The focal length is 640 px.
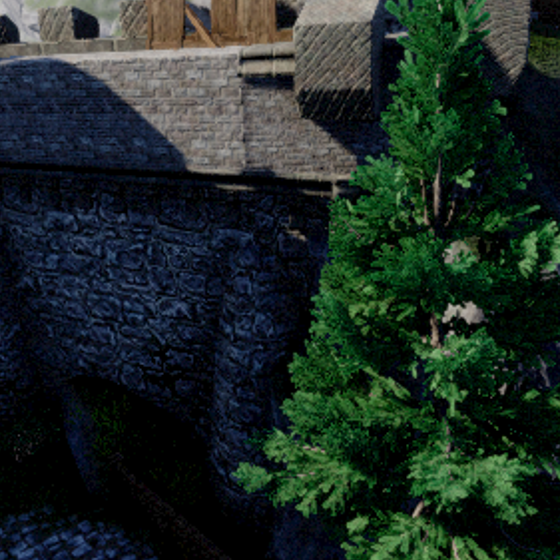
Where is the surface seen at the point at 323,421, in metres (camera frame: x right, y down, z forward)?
(0.46, 1.74, 8.78)

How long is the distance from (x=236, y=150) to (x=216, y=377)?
5684 millimetres

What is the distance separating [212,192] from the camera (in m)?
14.5

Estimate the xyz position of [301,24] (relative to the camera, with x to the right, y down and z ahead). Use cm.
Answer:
(37, -457, 1123)

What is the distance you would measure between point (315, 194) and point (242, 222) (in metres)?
2.06

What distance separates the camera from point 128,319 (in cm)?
1693

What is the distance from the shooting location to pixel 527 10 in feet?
40.8

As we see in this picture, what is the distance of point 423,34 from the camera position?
23.2ft

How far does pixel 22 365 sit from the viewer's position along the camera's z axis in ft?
59.7

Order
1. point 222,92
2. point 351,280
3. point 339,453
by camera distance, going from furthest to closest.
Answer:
point 222,92 → point 351,280 → point 339,453

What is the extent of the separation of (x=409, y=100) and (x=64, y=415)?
1395 cm

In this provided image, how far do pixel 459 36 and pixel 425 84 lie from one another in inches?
23.6

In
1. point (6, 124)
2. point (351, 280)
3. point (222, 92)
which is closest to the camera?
point (351, 280)

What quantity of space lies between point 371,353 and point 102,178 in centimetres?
854

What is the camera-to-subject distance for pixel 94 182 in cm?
1535

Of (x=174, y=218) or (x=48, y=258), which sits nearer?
(x=174, y=218)

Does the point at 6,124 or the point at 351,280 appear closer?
the point at 351,280

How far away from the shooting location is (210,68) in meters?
12.7

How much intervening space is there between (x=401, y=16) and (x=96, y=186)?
399 inches

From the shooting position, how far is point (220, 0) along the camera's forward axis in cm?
1598

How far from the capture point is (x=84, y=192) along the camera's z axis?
15.4 meters

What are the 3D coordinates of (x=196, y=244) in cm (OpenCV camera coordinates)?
(-205, -89, 1523)

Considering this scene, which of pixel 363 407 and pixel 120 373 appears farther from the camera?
pixel 120 373
